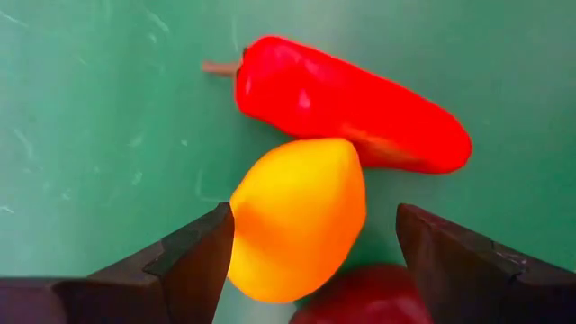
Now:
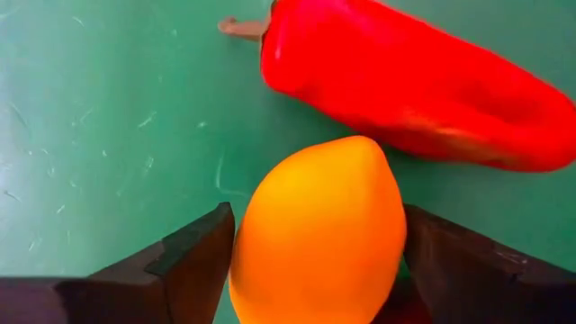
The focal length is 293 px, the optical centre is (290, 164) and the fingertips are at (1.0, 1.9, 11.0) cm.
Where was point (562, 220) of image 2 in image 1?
[466, 210]
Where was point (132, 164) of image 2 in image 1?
[121, 177]
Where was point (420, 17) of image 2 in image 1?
[351, 62]
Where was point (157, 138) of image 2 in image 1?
[145, 155]
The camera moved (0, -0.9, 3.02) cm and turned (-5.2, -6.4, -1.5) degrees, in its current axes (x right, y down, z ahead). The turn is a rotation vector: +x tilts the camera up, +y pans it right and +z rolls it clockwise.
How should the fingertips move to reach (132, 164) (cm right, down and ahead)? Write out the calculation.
Match in image 1: (121, 177)
Lens distortion: small
Without the rotation = (121, 177) rotated by (5.2, 6.4, 1.5) degrees = (162, 147)
Parallax in x = 162 - 132 = 30 px
Pixels from centre = 162 - 290 = -128 px
Depth = (focal length * move right - pixels from centre * move ahead) / parallax = (293 * 0 - (-128) * 3.02) / 30 = (0 - (-386.56)) / 30 = 386.56 / 30 = 12.9 cm
Right of the camera = (x - centre x) * depth / focal length = (132 - 290) * 12.9 / 293 = -7.0 cm
Down from the camera = (y - centre y) * depth / focal length = (164 - 164) * 12.9 / 293 = 0.0 cm
Offset = (right, down, depth) - fingertips = (-7.0, 0.0, 12.9) - (1.0, 1.9, 11.0) = (-8.0, -1.9, 1.9) cm
Would closing now pinch that exact spot? no
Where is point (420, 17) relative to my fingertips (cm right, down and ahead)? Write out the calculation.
Match in image 1: (351, 62)
Lens distortion: small
Without the rotation = (351, 62) rotated by (5.2, 6.4, 1.5) degrees = (392, 30)
Parallax in x = 392 - 420 = -28 px
Pixels from centre = 392 - 290 = 102 px
Depth = (focal length * move right - pixels from centre * move ahead) / parallax = (293 * 0 - 102 * 3.02) / (-28) = (0 - 308.04) / (-28) = -308.04 / (-28) = 11.0 cm
Right of the camera = (x - centre x) * depth / focal length = (420 - 290) * 11.0 / 293 = 4.9 cm
Down from the camera = (y - centre y) * depth / focal length = (17 - 164) * 11.0 / 293 = -5.5 cm
Offset = (right, down, depth) - fingertips = (4.9, -5.5, 11.0) - (1.0, 1.9, 11.0) = (3.9, -7.4, 0.0) cm
Would closing now pinch that exact spot? no
